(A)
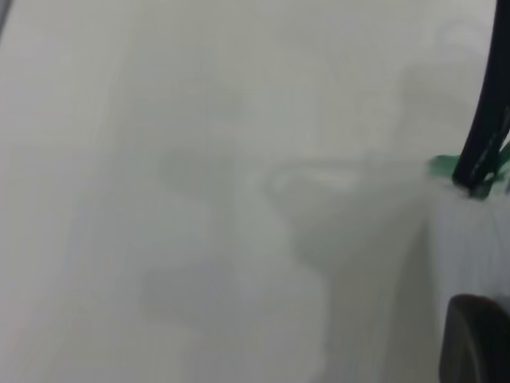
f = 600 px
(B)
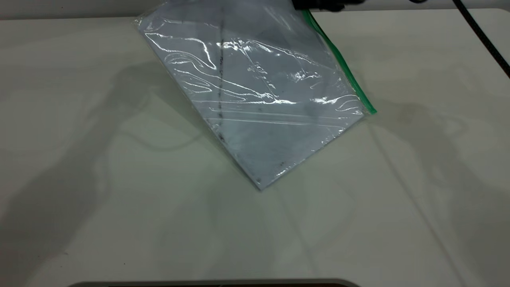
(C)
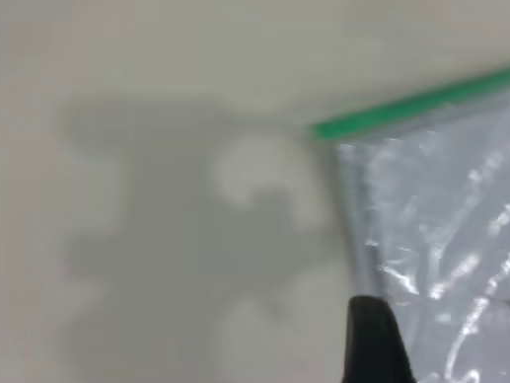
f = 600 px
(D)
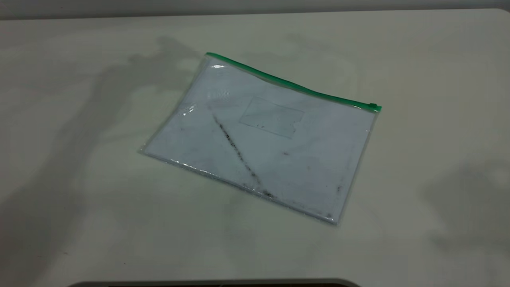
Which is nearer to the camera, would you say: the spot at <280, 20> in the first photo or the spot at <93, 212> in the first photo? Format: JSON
{"answer": "spot at <93, 212> in the first photo"}
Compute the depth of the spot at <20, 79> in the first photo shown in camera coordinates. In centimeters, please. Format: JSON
{"answer_cm": 39.0}
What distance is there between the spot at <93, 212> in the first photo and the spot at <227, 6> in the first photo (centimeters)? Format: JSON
{"answer_cm": 18.0}
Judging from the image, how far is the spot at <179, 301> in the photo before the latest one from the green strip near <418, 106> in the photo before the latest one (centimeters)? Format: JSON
{"answer_cm": 17.9}
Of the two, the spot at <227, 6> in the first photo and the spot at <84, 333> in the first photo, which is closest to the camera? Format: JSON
{"answer": "spot at <84, 333> in the first photo"}
